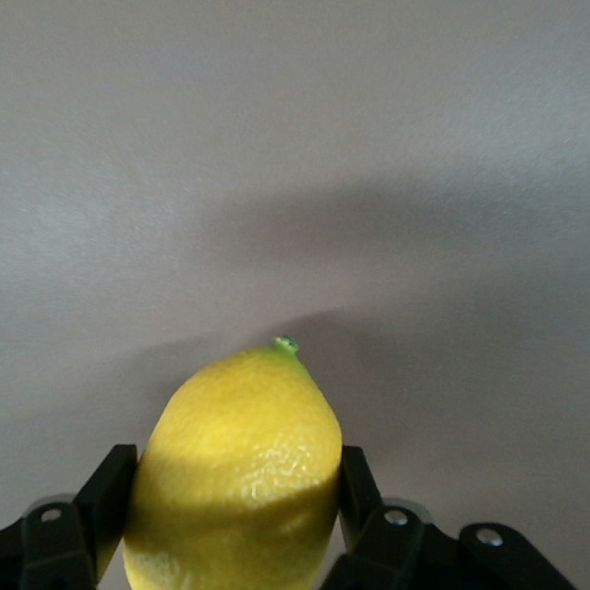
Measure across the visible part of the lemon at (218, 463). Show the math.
Real size ≈ 5.6 cm
Endpoints: (140, 463), (338, 463)
Size in the image = 338 - 140 = 198 px
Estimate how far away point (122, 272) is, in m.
0.211
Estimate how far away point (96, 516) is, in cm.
12.0
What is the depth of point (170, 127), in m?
0.202
